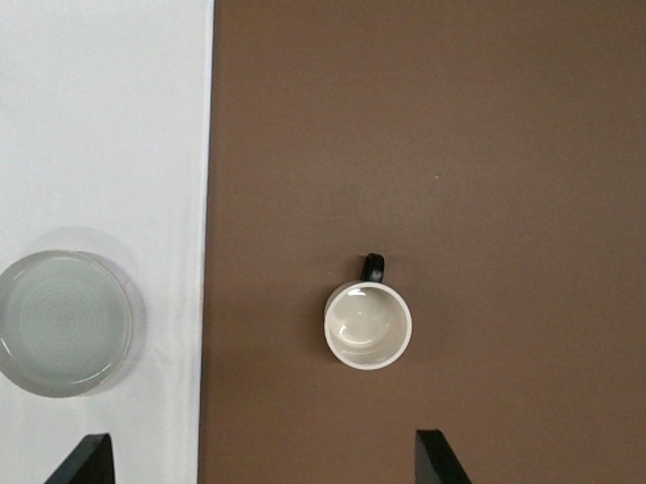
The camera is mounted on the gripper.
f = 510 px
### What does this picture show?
It is a view from above of a white mug with a black handle on a brown surface, with a gray plate on a white surface to its left and two dark gripper fingers at the bottom edge.

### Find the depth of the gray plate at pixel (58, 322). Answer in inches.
around 24.3 inches

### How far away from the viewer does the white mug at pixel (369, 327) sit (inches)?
around 24.7 inches

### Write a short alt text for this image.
A mug on a brown surface beside a gray plate on a white one, seen from above a gripper.

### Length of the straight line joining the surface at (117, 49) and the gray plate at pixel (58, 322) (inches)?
around 13.6 inches

